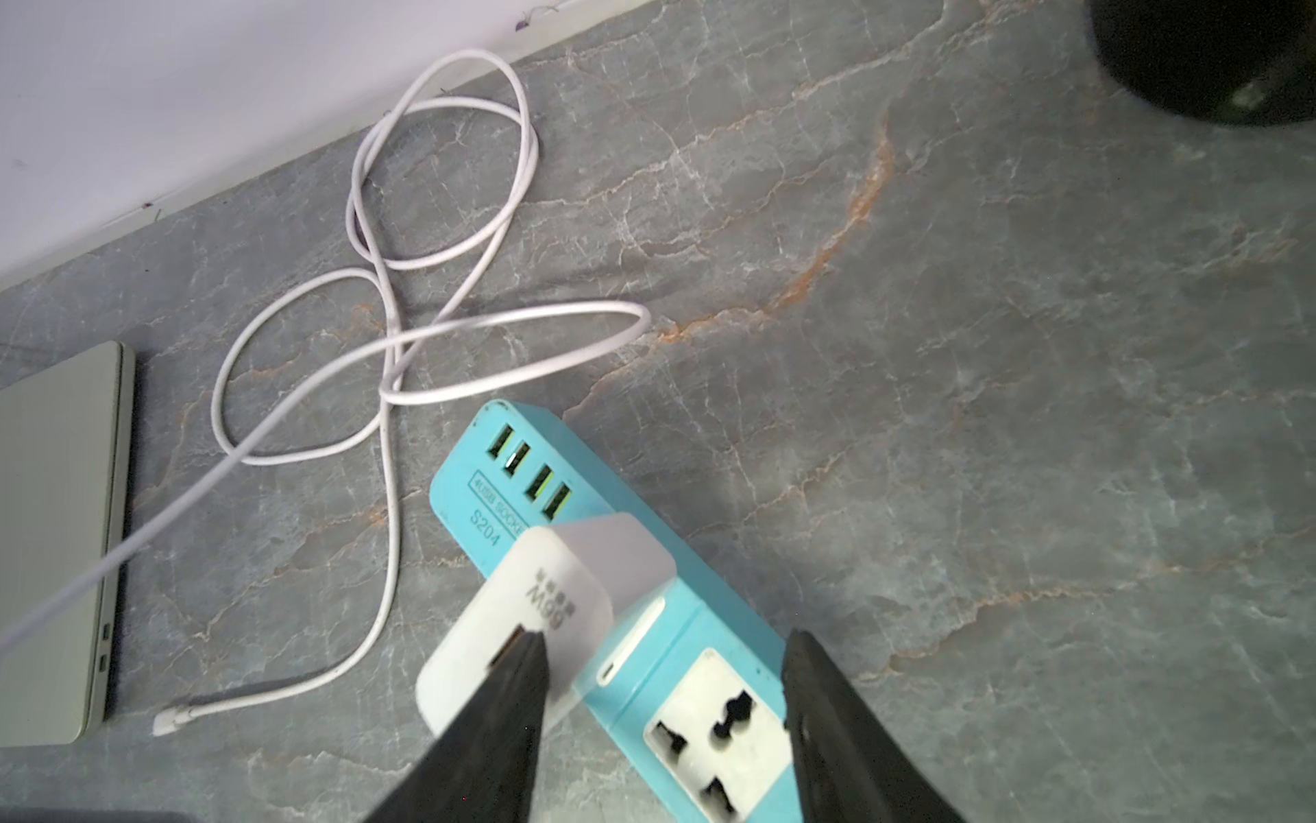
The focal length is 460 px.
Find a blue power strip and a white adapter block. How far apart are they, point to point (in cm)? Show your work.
Blue power strip: at (518, 475), depth: about 15.5 cm
White adapter block: at (578, 573), depth: about 10.0 cm
Difference in the image plane: about 3.2 cm
Depth difference = 15.5 - 10.0 = 5.5 cm
Distance = sqrt(difference in the image plane^2 + depth difference^2) = sqrt(3.2^2 + 5.5^2) = 6.4 cm
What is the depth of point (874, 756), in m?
0.06
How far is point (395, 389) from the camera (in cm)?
22.2
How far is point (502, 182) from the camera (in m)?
0.23
